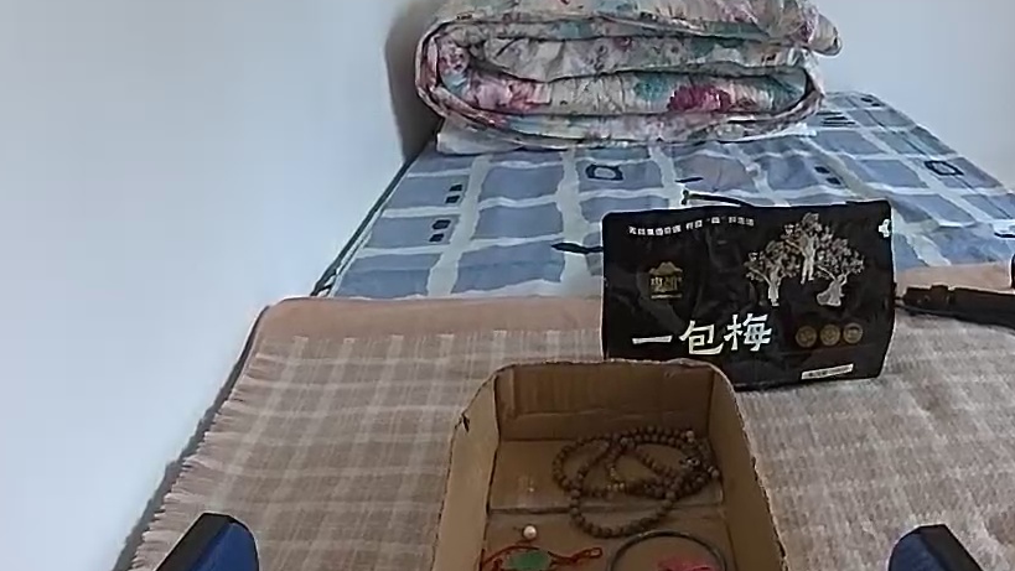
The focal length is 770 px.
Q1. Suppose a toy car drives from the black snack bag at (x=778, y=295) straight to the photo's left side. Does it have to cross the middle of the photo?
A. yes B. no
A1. A

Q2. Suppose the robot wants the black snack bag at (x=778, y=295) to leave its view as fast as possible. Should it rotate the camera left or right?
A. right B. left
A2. B

